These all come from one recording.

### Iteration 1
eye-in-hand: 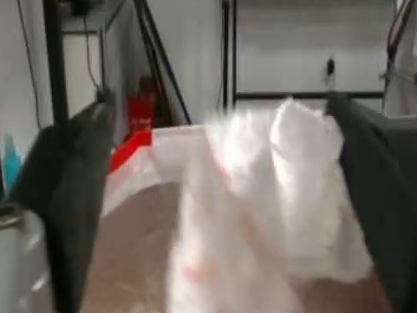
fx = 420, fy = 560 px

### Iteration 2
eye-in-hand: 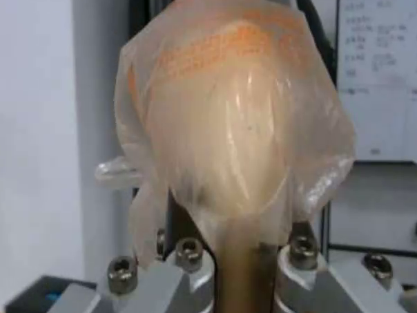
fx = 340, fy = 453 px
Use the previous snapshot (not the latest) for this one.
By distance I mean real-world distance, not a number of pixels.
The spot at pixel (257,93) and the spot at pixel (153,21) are 82 centimeters apart.
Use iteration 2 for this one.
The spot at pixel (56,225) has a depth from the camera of 74 centimeters.
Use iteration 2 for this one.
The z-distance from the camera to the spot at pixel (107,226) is 82 centimeters.
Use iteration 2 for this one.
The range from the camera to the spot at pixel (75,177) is 72 centimeters.
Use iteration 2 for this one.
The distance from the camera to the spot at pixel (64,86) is 70 centimeters.
